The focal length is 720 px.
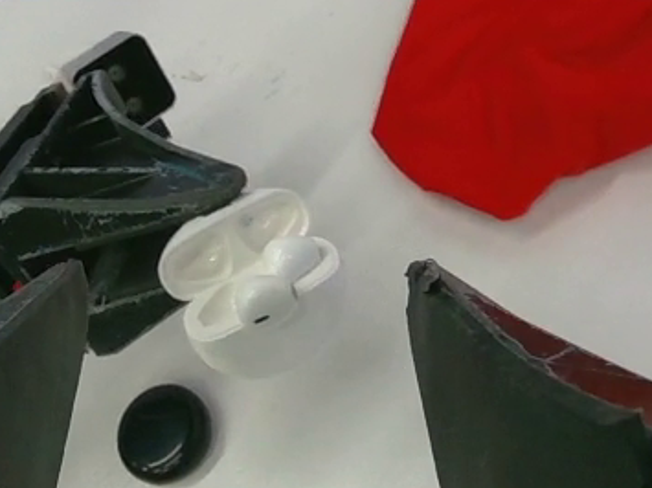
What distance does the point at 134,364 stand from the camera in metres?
0.396

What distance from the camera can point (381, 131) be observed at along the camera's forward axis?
42.4cm

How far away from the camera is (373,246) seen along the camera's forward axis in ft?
1.312

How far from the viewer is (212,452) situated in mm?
360

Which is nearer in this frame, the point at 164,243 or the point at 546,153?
the point at 164,243

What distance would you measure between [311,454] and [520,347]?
10.44 inches

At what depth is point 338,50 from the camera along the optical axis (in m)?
0.485

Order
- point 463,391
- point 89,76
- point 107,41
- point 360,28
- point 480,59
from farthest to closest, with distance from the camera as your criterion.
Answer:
point 360,28 → point 480,59 → point 107,41 → point 89,76 → point 463,391

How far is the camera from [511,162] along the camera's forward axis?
370 mm

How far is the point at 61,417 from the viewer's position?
0.127 metres

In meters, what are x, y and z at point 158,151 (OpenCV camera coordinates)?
(-0.056, -0.031, 0.235)

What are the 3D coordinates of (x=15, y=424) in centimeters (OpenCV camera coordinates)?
(-4.5, 2.6, 10.2)

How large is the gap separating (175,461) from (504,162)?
0.721ft

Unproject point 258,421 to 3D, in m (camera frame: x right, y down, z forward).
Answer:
(-0.035, 0.088, 0.363)

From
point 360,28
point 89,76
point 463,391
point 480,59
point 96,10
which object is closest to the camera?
point 463,391

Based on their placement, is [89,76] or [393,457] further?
[393,457]

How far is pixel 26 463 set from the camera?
0.354ft

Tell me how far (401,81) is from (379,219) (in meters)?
0.085

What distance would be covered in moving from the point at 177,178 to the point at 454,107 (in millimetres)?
225

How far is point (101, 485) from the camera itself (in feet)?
1.192

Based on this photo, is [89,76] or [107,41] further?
[107,41]

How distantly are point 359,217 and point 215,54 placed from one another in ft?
0.619

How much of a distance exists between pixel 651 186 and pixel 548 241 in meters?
0.060
